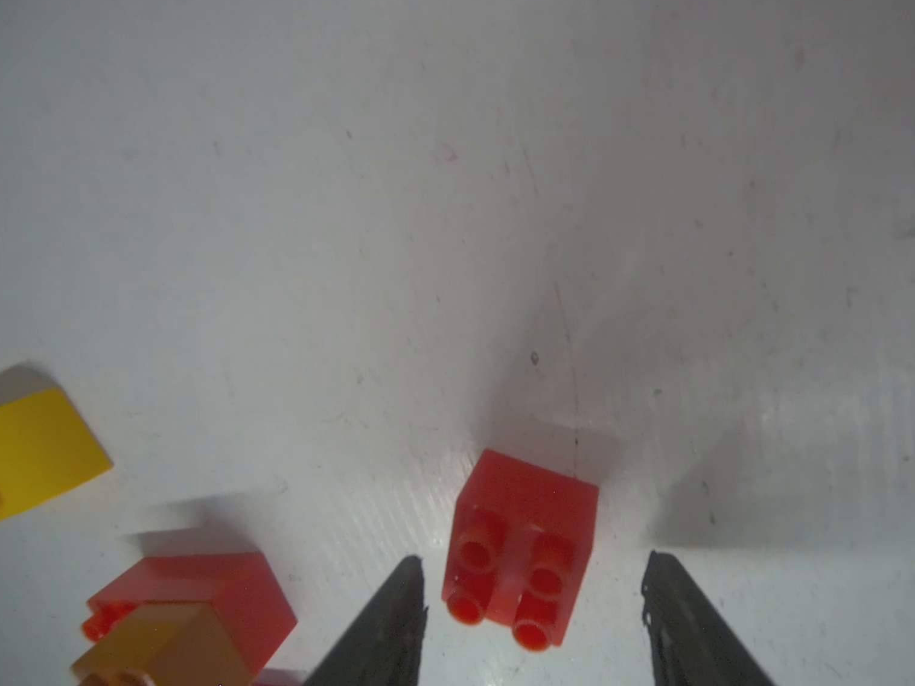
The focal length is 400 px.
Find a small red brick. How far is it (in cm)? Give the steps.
Position in the image: (524, 544)
Edges: (451, 531), (584, 573)
Apparent size = √((584 − 451)² + (573 − 531)²) = 139 px
Real size ≈ 3.0 cm
Depth = focal length × real size ÷ apparent size = 400 × 3.0 ÷ 139 = 8.6 cm
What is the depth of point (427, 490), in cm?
11.1
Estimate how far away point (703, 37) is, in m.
0.068
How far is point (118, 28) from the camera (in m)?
0.090
